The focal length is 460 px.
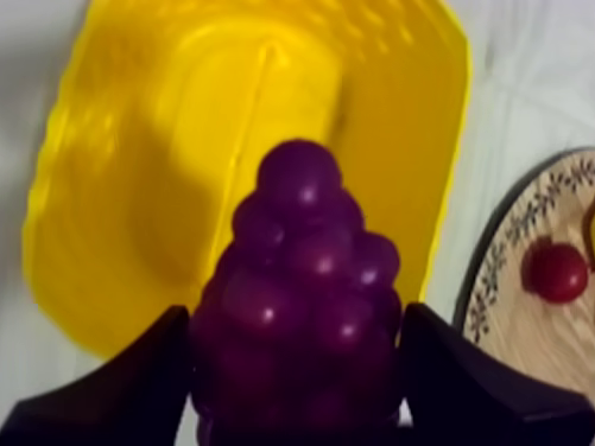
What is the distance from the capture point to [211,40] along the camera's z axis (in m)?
0.298

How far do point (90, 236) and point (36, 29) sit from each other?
0.562 ft

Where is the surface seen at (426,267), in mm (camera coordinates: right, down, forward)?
(62, 21, 215)

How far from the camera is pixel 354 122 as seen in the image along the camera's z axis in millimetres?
314

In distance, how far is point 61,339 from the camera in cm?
29.2

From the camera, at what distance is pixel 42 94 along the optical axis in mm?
281

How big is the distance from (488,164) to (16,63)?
373mm

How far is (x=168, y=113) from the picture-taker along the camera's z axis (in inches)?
11.65

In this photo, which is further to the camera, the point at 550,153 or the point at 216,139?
the point at 550,153

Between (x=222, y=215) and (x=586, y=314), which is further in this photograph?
(x=586, y=314)

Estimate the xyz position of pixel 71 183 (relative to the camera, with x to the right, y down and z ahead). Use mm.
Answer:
(-117, -21, 218)

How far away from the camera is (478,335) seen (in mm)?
340

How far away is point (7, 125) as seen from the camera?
0.277 meters

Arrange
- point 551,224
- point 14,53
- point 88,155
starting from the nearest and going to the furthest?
point 88,155, point 14,53, point 551,224

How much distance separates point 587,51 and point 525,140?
5.28 inches

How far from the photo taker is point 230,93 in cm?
30.4

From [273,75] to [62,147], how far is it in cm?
16.1

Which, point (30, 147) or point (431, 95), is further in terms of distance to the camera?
point (30, 147)

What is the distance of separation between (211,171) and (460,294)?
212 mm

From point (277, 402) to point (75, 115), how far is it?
17.0cm

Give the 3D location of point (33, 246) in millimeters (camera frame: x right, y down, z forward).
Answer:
(-119, 10, 184)

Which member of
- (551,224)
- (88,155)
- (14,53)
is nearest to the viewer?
(88,155)

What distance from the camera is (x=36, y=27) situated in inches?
10.86
